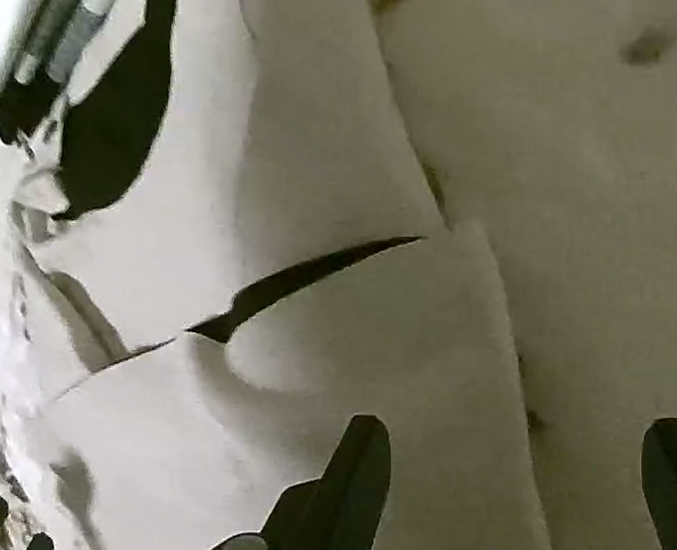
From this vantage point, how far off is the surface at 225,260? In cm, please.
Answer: ~25.4 cm
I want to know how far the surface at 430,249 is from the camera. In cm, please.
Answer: ~18.3 cm
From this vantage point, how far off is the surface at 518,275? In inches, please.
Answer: ~6.4 in
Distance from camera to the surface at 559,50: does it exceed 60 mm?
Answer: Yep
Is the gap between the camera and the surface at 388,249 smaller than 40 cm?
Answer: Yep
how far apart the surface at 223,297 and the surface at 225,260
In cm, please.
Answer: ~1.6 cm
